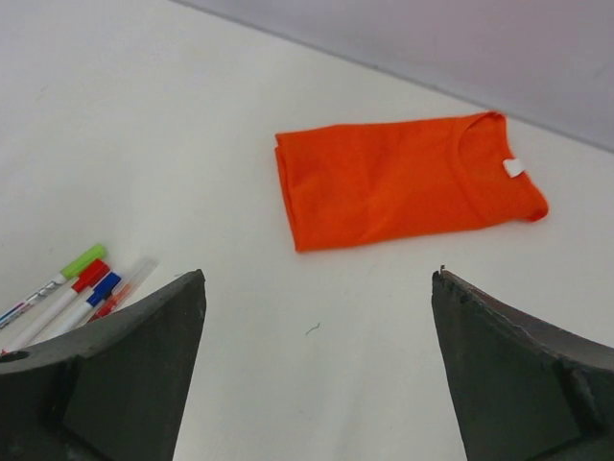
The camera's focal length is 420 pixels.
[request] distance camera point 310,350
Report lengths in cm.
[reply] 36.8 centimeters
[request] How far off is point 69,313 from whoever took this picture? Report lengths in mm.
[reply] 364 millimeters
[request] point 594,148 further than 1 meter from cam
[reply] No
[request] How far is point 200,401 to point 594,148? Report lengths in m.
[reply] 0.577 meters
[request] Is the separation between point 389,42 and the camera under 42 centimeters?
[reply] No
